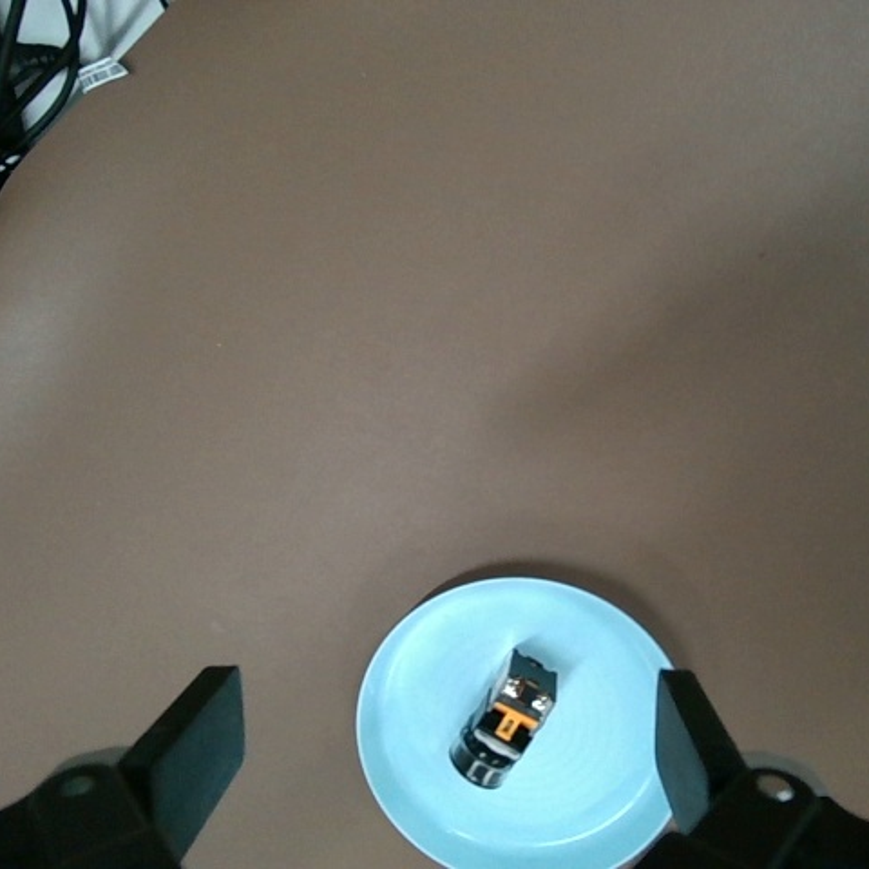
The gripper's remaining advance to be level with the light blue plate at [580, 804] is 22 centimeters.
The horizontal offset in the image from the tool tip to the light blue plate is 6 centimeters to the right.
